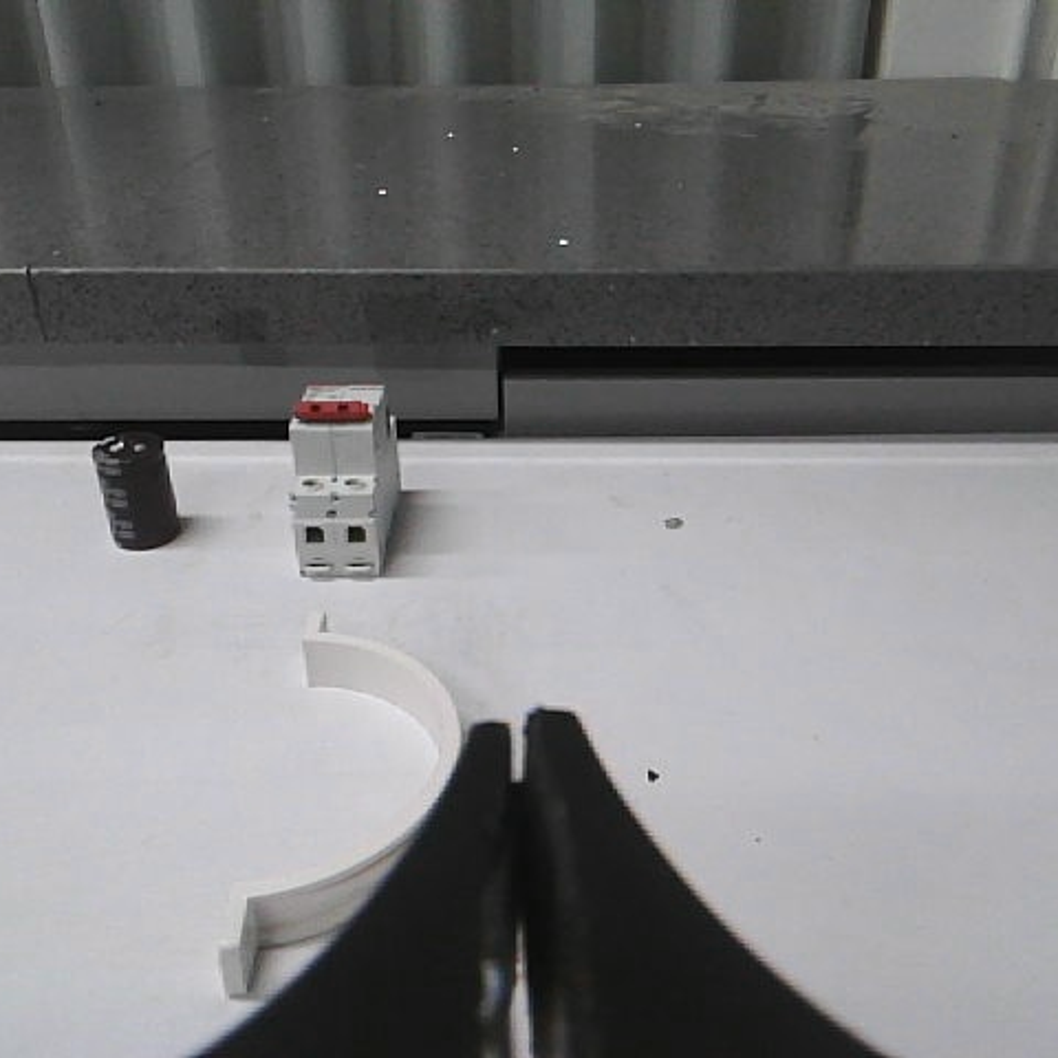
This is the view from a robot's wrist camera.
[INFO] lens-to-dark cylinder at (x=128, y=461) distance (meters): 0.47
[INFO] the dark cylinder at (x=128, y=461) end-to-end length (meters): 0.05
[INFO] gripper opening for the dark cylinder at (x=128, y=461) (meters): 0.03
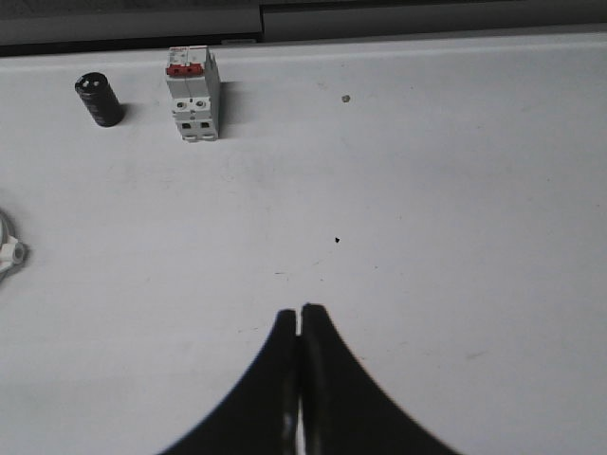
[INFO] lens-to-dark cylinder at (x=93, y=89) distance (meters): 0.44
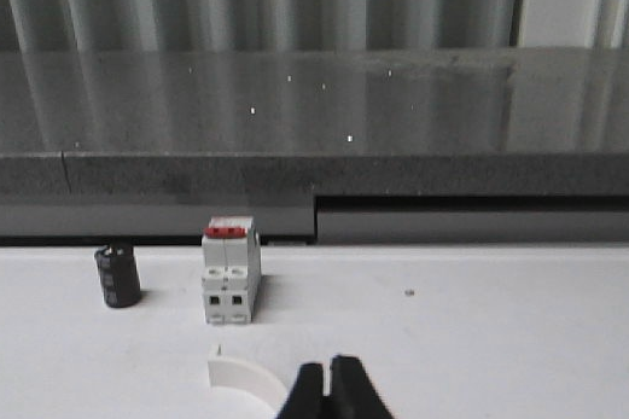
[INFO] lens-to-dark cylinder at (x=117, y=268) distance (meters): 0.48
